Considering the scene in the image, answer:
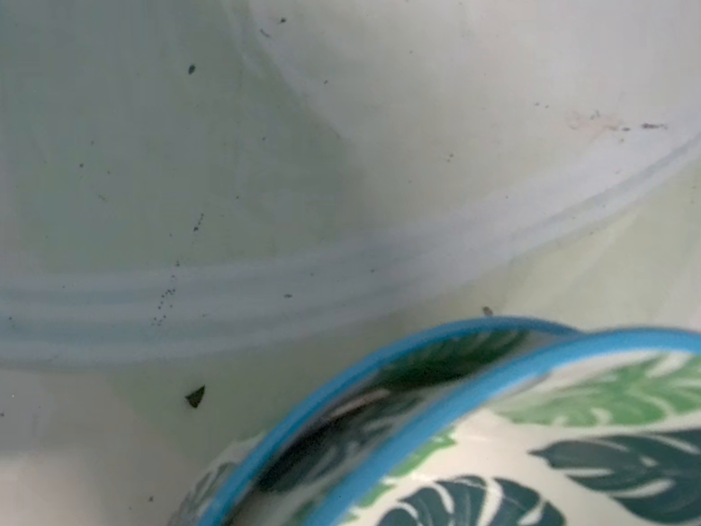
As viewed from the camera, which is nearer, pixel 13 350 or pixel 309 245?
pixel 13 350

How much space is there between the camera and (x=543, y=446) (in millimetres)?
135

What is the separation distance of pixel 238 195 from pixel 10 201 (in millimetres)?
48

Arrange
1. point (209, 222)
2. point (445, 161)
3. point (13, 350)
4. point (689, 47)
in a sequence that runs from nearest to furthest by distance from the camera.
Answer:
point (13, 350) < point (209, 222) < point (445, 161) < point (689, 47)

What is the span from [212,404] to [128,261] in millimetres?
36

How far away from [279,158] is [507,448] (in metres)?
0.072

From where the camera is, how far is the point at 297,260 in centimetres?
14.0

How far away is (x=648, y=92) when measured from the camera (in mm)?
187

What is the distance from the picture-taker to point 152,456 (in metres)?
0.125

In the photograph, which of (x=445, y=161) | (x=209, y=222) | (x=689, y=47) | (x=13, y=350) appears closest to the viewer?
(x=13, y=350)

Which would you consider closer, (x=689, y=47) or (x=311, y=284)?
(x=311, y=284)

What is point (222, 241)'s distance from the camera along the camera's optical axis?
5.15 inches

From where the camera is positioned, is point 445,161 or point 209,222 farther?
point 445,161

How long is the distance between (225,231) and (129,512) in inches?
2.43

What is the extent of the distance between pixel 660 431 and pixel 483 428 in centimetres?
2.7

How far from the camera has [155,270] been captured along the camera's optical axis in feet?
0.404

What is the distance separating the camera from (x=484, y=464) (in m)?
0.137

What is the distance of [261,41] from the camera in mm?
133

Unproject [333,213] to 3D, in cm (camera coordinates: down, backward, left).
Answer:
(-1.0, -14.4, 0.5)

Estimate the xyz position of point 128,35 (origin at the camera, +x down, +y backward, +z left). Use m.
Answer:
(-0.043, -0.118, 0.045)

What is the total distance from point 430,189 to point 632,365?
0.064m

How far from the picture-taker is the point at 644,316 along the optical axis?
7.60 inches

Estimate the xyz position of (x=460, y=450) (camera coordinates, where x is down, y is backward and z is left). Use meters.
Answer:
(0.036, -0.136, -0.020)
